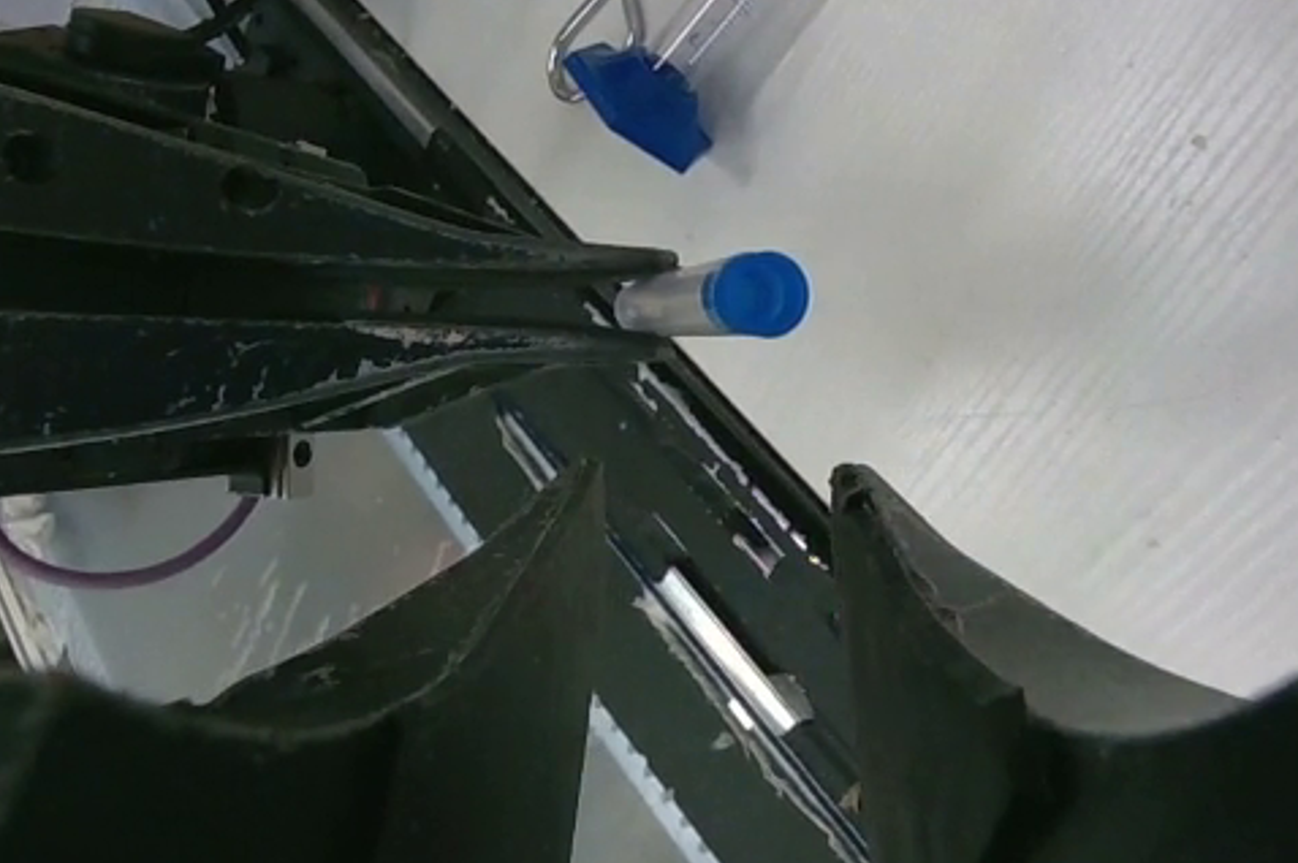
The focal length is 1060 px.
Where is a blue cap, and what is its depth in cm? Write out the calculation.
Location: (642, 96)
Edges: (572, 54), (710, 141)
Size in the image = sqrt((710 - 572)**2 + (141 - 54)**2) = 163 px
True size ~ 5.2 cm
Depth = focal length * true size / size in the image = 1060 * 5.2 / 163 = 33.8 cm
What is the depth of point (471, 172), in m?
0.434
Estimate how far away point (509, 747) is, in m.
0.082
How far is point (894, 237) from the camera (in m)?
0.318
